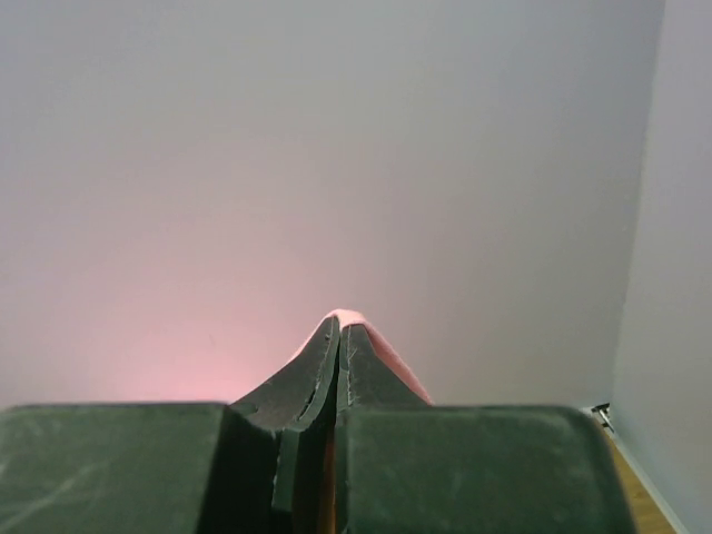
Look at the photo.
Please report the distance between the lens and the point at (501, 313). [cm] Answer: About 55.1 cm.
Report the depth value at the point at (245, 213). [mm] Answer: Roughly 449 mm.
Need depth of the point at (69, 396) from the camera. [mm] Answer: The depth is 561 mm.
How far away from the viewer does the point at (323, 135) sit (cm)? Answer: Approximately 41.2 cm.
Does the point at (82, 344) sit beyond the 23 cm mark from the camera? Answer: yes
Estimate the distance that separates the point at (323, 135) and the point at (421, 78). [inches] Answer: I'd say 4.0 in.
